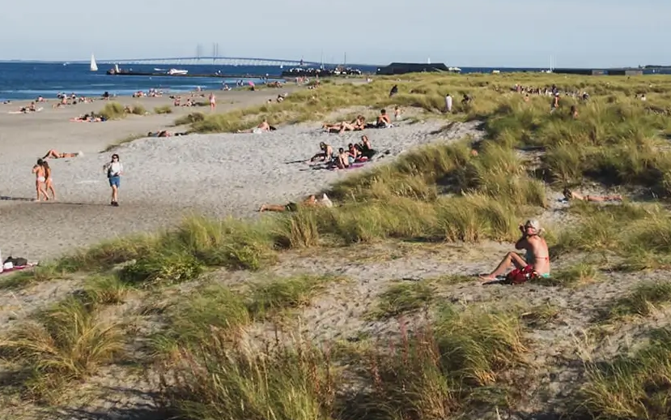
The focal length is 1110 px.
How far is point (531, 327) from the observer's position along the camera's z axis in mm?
10202

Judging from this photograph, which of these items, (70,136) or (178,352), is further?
(70,136)

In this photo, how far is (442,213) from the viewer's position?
16.9m

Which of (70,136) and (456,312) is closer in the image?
(456,312)

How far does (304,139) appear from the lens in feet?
113

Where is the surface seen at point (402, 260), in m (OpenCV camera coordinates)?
(0.88, 0.66, 14.56)

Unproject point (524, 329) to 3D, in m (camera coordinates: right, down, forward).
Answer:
(1.74, 1.10, 10.09)

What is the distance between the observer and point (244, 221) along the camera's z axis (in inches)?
698

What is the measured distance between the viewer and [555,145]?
24.5m

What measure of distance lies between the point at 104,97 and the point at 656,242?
65411mm

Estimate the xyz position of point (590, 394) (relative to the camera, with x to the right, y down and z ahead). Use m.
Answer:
(1.97, 1.42, 8.42)

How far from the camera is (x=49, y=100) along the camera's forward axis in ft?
260

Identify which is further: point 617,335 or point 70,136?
point 70,136

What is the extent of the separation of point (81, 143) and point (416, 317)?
32139mm

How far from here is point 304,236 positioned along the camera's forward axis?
1598 centimetres

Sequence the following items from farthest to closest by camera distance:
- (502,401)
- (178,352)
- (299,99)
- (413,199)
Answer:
(299,99), (413,199), (178,352), (502,401)

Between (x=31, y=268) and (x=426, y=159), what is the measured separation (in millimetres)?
10612

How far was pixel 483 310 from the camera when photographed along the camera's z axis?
10338 millimetres

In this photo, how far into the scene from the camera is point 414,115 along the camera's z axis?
38.8 m

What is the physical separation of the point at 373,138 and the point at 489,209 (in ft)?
49.8

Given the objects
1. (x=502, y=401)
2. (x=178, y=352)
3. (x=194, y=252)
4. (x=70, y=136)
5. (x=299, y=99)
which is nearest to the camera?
(x=502, y=401)

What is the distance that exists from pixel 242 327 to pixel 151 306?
5.77ft

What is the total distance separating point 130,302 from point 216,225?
3914mm
